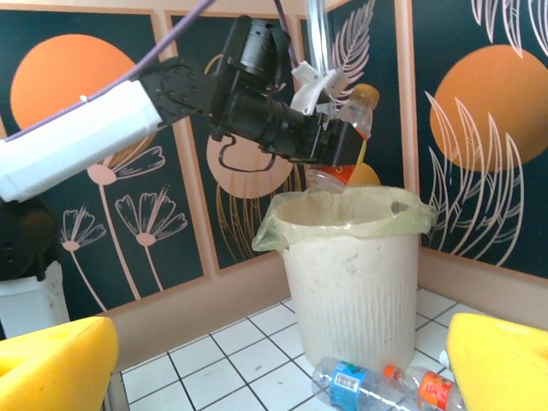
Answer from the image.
Query: What is the depth value of point (x=160, y=143)? Tell me briefly.
Result: 76.1 centimetres from the camera.
Query: How far does the camera sit from point (x=244, y=110)? Tell me briefly.
Result: Estimated at 37.3 centimetres.
Query: Would you say point (x=275, y=278) is behind point (x=305, y=395), depth-wise, from the camera's view? (Y/N)
Result: Y
